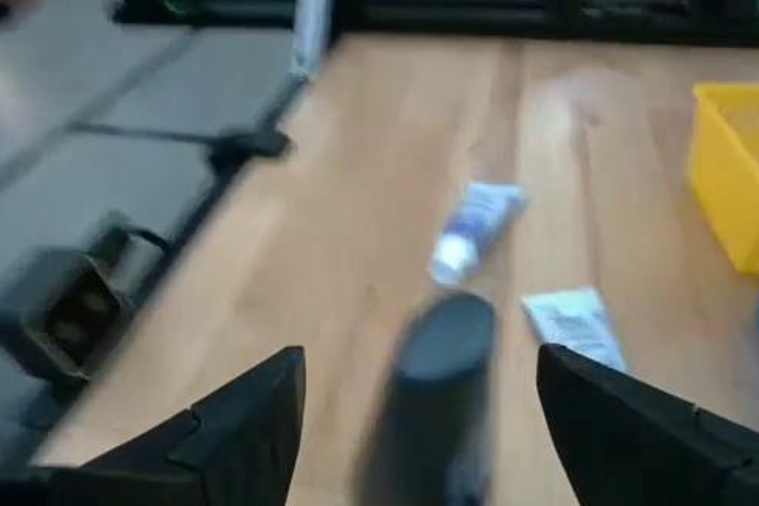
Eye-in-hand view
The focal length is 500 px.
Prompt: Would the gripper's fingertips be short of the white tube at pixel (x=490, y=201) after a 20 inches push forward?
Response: no

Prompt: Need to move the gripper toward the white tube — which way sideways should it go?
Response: right

